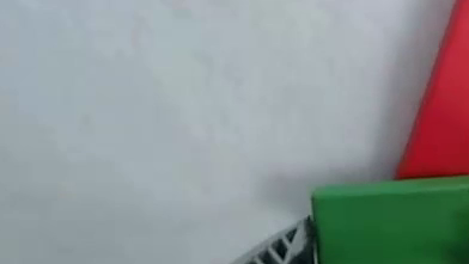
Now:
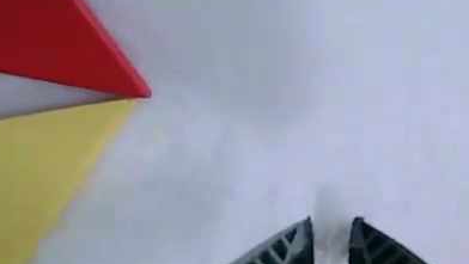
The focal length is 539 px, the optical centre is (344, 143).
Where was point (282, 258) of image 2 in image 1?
on the gripper
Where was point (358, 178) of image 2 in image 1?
out of view
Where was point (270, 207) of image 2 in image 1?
out of view
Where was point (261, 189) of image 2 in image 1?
out of view
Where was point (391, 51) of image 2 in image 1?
out of view
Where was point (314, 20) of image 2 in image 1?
out of view
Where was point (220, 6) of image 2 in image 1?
out of view
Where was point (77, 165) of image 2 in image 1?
out of view
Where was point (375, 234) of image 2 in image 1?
on the gripper
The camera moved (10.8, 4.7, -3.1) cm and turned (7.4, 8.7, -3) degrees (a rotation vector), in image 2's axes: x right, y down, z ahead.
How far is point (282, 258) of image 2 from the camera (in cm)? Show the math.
In image 1: it moves with the camera, so can't triangulate
Depth ≈ 11.8 cm
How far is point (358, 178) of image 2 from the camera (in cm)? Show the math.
In image 1: out of view, so can't triangulate
Depth ≈ 16.0 cm
